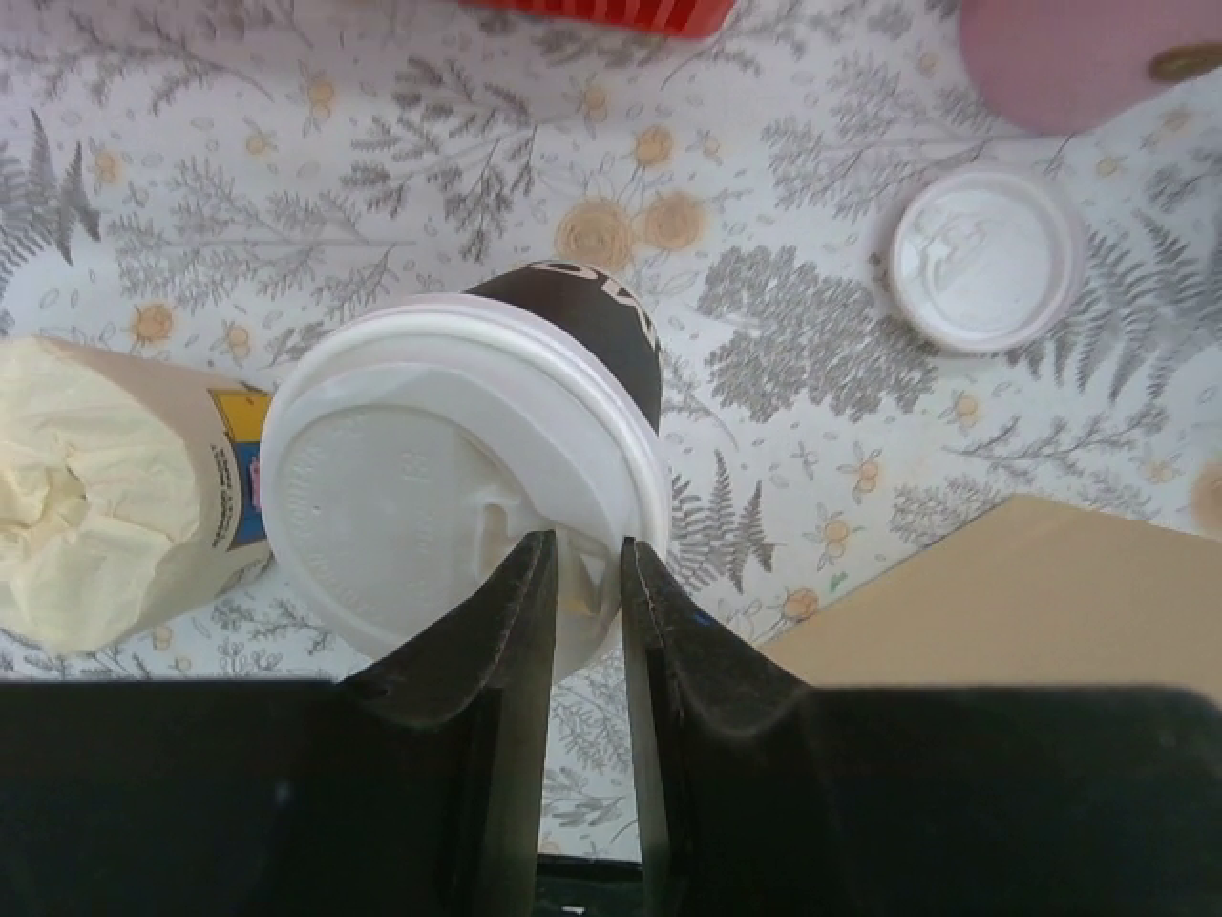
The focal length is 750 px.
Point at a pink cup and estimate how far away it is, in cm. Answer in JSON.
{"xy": [1054, 65], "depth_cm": 32.6}
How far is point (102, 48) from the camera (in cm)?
37.4
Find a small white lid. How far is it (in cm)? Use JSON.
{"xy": [990, 243], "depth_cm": 37.3}
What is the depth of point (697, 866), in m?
0.06
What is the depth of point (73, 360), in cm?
27.9
